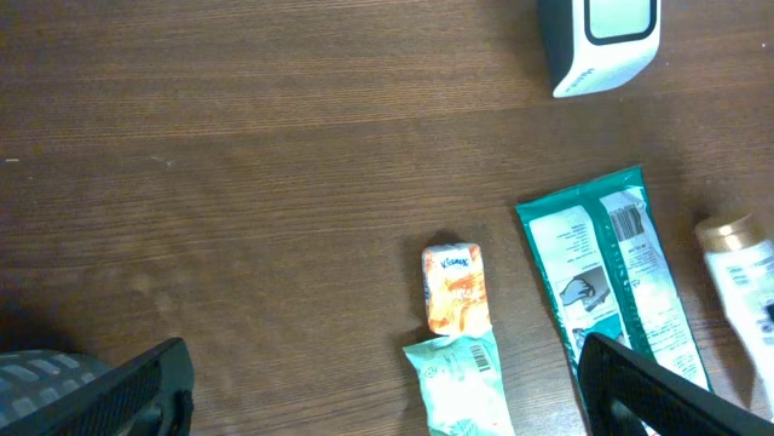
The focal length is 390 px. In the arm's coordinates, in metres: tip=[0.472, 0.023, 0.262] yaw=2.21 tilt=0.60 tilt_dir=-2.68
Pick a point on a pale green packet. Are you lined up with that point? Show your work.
Pale green packet: pixel (455, 362)
Where the gripper would land if it went straight down: (350, 294)
Error right in the picture: about 0.090 m
Error up in the picture: about -0.055 m
Picture right, in the arm's axes = (cos(yaw), sin(yaw)) = (cos(2.21), sin(2.21)) = (-0.597, 0.803)
Picture up, in the arm's axes = (-sin(yaw), cos(yaw)) = (-0.803, -0.597)
Move = error right * picture right + error up * picture up = 0.090 * (-0.597, 0.803) + (-0.055) * (-0.803, -0.597) = (-0.010, 0.105) m
New position = tip + move = (0.472, 0.023) + (-0.010, 0.105) = (0.462, 0.128) m
Distance to move = sqrt((-0.010)^2 + 0.105^2) = 0.105 m
Lined up (within 0.02 m)? 0.105 >= 0.02, so no
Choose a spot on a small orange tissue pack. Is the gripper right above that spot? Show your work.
Small orange tissue pack: pixel (455, 288)
Where the gripper would land if it went straight down: (350, 294)
Error right in the picture: about 0.090 m
Error up in the picture: about 0.007 m
Picture right, in the arm's axes = (cos(yaw), sin(yaw)) = (cos(2.21), sin(2.21)) = (-0.597, 0.803)
Picture up, in the arm's axes = (-sin(yaw), cos(yaw)) = (-0.803, -0.597)
Move = error right * picture right + error up * picture up = 0.090 * (-0.597, 0.803) + 0.007 * (-0.803, -0.597) = (-0.059, 0.068) m
New position = tip + move = (0.472, 0.023) + (-0.059, 0.068) = (0.413, 0.091) m
Distance to move = sqrt((-0.059)^2 + 0.068^2) = 0.090 m
Lined up (within 0.02 m)? 0.090 >= 0.02, so no
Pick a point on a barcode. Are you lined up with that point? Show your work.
Barcode: pixel (627, 223)
Where the gripper would land if it went straight down: (350, 294)
Error right in the picture: about 0.270 m
Error up in the picture: about 0.071 m
Picture right, in the arm's axes = (cos(yaw), sin(yaw)) = (cos(2.21), sin(2.21)) = (-0.597, 0.803)
Picture up, in the arm's axes = (-sin(yaw), cos(yaw)) = (-0.803, -0.597)
Move = error right * picture right + error up * picture up = 0.270 * (-0.597, 0.803) + 0.071 * (-0.803, -0.597) = (-0.218, 0.174) m
New position = tip + move = (0.472, 0.023) + (-0.218, 0.174) = (0.254, 0.197) m
Distance to move = sqrt((-0.218)^2 + 0.174^2) = 0.279 m
Lined up (within 0.02 m)? 0.279 >= 0.02, so no
